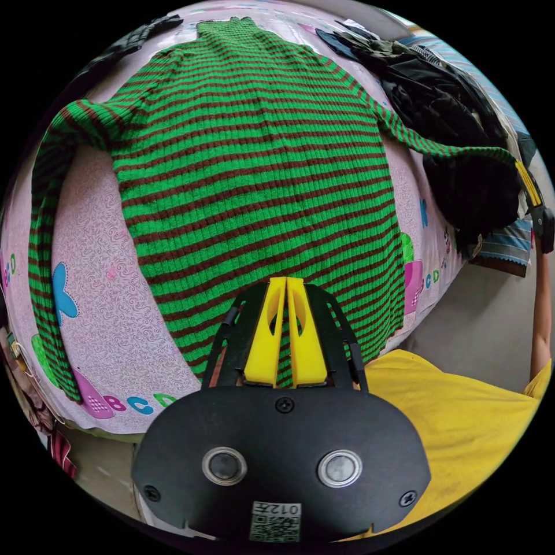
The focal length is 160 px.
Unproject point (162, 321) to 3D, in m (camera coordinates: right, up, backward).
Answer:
(-0.118, -0.039, -0.135)

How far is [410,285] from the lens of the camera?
26.3 centimetres

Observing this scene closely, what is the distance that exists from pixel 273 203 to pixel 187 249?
0.290 ft

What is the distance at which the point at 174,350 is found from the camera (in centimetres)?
14.3

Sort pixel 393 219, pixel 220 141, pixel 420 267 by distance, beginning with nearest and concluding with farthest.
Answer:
1. pixel 220 141
2. pixel 393 219
3. pixel 420 267

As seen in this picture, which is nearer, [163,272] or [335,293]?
[163,272]

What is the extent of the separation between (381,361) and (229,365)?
0.313 meters

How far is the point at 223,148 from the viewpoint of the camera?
0.113 metres

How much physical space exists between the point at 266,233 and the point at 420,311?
1.446ft

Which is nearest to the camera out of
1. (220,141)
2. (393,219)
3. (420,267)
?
(220,141)

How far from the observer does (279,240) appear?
0.151m

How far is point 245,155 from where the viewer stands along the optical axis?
123 millimetres

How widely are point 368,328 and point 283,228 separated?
0.190 metres

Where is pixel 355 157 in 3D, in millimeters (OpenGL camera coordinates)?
(94, 155, -154)

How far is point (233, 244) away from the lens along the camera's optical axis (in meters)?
0.139

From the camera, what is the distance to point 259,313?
0.091 m

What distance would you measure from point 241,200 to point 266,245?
48 millimetres

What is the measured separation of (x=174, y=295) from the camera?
12.7 cm

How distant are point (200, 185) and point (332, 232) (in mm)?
141

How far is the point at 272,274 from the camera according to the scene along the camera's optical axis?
0.159 meters

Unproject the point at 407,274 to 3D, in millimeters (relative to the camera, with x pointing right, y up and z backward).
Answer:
(238, 14, -251)

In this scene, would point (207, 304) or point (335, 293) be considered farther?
point (335, 293)

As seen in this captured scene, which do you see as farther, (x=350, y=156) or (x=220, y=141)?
(x=350, y=156)
